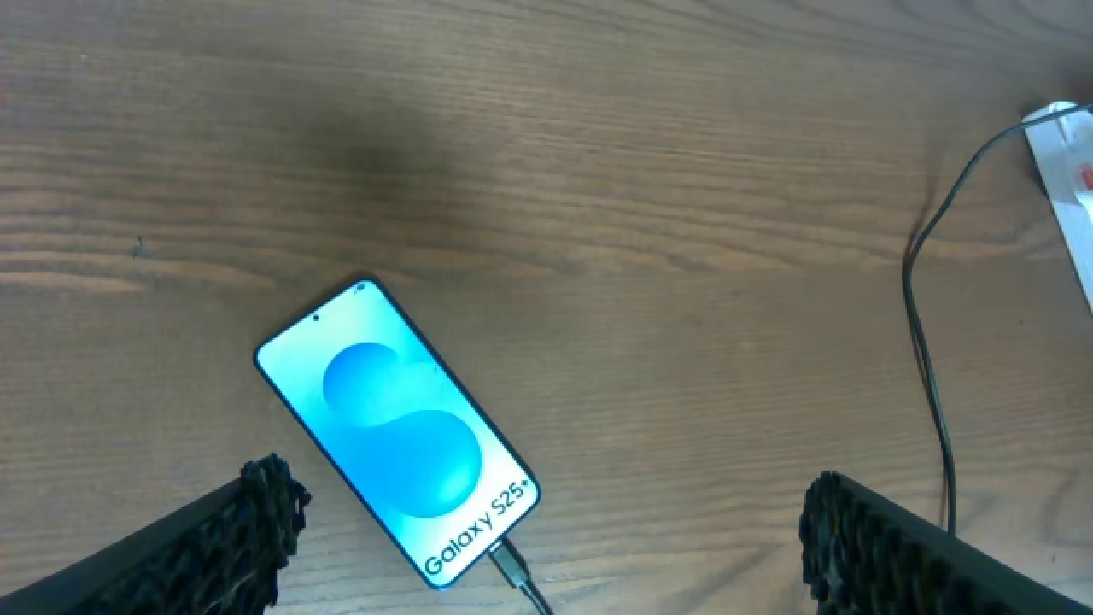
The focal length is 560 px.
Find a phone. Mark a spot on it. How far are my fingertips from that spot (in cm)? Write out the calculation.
Where the fingertips would meet: pixel (545, 504), depth ≈ 9.5 cm
Phone: pixel (431, 467), depth ≈ 28.9 cm
Ahead = object depth − fingertip depth = 28.9 − 9.5 = 19.4 cm
Right of the fingertips ≈ -6.2 cm
Down from the fingertips ≈ 4.9 cm
Straight-line distance = √(ahead² + right² + down²) = √(19.4² + (-6.2)² + 4.9²) = 20.9 cm
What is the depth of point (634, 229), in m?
0.372
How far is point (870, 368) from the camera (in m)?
0.399
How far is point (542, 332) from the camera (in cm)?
33.6
